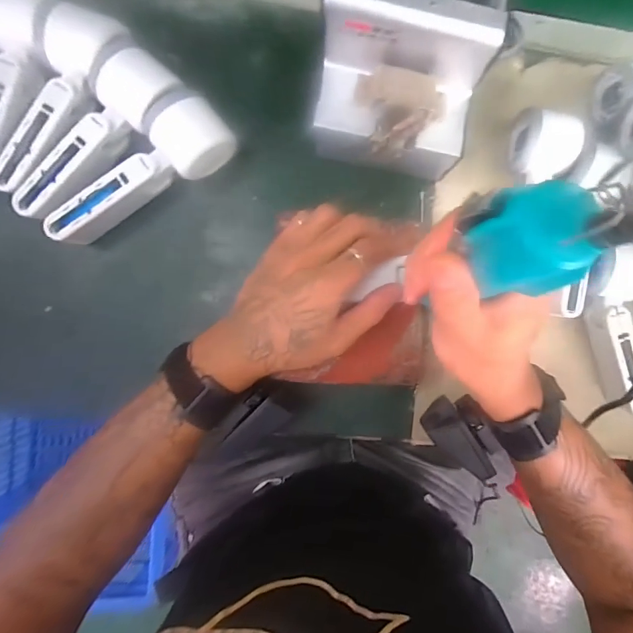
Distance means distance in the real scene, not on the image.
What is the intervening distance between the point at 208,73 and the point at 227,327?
246 mm

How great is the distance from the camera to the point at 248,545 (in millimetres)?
505

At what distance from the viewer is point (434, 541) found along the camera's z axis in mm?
481

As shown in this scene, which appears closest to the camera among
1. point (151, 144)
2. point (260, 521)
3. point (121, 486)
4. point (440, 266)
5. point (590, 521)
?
point (440, 266)

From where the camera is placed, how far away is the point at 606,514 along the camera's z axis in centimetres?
28.0

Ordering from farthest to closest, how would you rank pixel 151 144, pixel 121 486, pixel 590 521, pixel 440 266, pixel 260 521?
pixel 260 521
pixel 151 144
pixel 121 486
pixel 590 521
pixel 440 266

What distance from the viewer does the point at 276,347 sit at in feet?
1.05

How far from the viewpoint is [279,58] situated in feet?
1.31

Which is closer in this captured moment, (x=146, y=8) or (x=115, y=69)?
(x=115, y=69)

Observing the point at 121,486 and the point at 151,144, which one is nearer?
the point at 121,486

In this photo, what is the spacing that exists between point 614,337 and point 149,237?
17.58 inches

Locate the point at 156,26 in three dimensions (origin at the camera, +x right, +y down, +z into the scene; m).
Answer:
(-0.143, -0.268, 0.394)

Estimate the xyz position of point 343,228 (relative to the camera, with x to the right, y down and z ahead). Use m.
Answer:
(0.023, -0.069, 0.319)

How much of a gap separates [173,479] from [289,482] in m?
0.20

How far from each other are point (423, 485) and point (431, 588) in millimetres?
104

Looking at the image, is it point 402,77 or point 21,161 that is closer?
point 402,77

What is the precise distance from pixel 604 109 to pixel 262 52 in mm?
339

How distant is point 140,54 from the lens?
0.35 meters

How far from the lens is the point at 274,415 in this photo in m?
0.36

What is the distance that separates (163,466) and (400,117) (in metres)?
0.32

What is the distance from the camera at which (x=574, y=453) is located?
10.89 inches

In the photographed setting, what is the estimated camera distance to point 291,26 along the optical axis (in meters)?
0.40

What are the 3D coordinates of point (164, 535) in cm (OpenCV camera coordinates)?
(-22.1, 32.7, 72.5)
